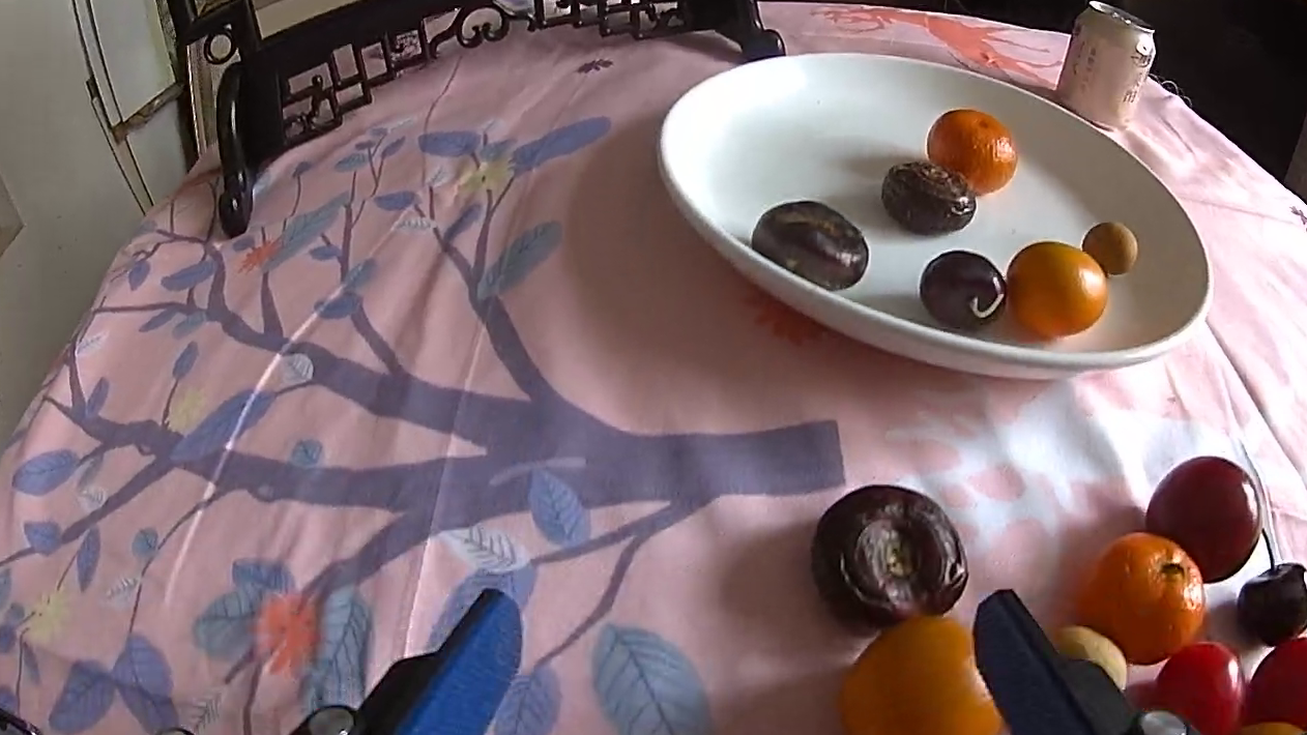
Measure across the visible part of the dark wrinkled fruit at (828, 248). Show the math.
Real size ≈ 4.0 cm
Endpoints: (762, 215), (866, 267)
Apparent size = √((866 − 762)² + (267 − 215)²) = 116 px
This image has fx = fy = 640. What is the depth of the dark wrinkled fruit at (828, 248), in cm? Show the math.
Depth = focal length × real size ÷ apparent size = 640 × 4.0 ÷ 116 = 22.1 cm
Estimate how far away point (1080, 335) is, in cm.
22.3
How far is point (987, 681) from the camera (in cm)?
10.5
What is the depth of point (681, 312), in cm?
22.5
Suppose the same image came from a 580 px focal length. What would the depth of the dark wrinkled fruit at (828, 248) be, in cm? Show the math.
Depth = focal length × real size ÷ apparent size = 580 × 4.0 ÷ 116 = 20.0 cm
